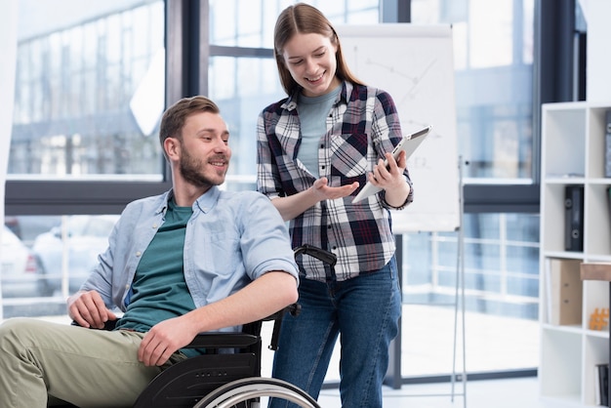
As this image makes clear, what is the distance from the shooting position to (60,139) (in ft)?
12.1

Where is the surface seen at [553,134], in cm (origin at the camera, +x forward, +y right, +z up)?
(409, 117, 33)

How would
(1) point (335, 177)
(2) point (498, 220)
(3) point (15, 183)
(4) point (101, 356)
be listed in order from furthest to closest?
(2) point (498, 220) → (3) point (15, 183) → (1) point (335, 177) → (4) point (101, 356)

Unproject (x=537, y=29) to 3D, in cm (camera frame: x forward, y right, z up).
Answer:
(457, 122, 91)

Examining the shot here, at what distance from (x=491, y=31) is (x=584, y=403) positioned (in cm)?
190

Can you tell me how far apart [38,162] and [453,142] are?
1748mm

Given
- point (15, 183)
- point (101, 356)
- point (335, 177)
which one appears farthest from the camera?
point (15, 183)

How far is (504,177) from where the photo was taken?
4555 millimetres

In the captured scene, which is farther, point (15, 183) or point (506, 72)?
point (506, 72)

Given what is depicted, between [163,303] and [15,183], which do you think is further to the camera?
[15,183]

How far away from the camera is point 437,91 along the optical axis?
370 cm

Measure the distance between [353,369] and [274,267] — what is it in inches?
15.8

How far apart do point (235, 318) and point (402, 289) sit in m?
2.56

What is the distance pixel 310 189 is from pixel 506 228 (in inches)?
106

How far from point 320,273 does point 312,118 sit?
0.40 meters

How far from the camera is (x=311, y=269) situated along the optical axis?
2156 millimetres

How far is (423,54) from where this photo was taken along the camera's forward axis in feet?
12.1

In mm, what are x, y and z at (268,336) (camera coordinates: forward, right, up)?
(3939, -166, -598)

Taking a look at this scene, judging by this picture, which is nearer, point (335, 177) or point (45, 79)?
point (335, 177)

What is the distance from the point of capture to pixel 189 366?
5.83 ft

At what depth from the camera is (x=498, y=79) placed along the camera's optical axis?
4.52 metres

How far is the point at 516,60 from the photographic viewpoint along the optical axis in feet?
15.0

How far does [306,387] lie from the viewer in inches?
85.4
